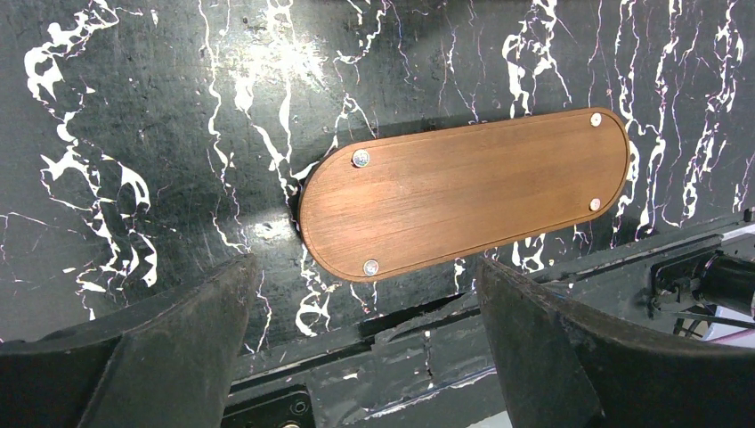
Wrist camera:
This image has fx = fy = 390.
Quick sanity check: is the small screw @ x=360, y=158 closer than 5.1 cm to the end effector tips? nope
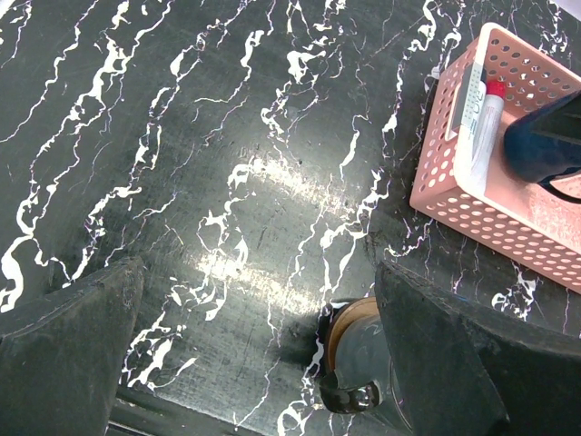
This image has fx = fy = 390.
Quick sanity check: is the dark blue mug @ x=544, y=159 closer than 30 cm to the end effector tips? nope
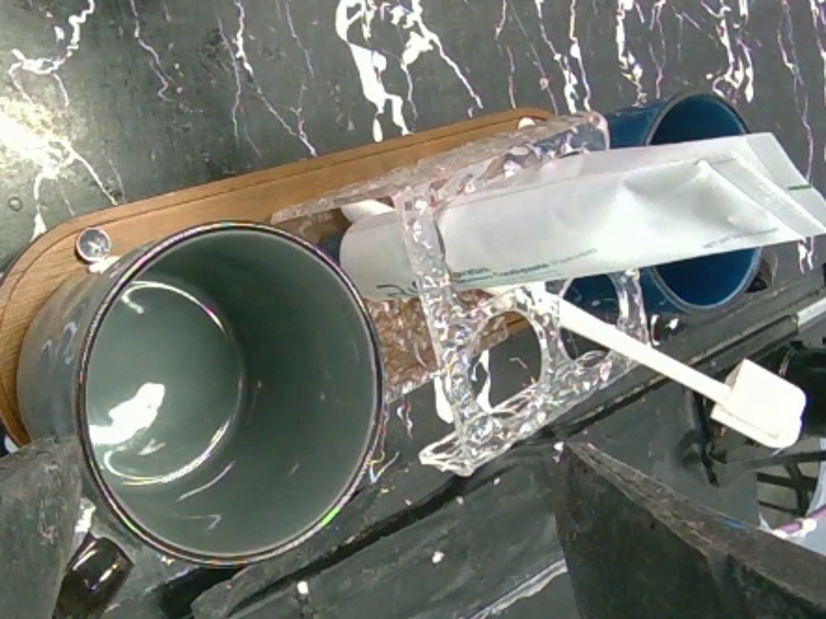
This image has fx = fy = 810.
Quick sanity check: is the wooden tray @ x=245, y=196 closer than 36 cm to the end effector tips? yep
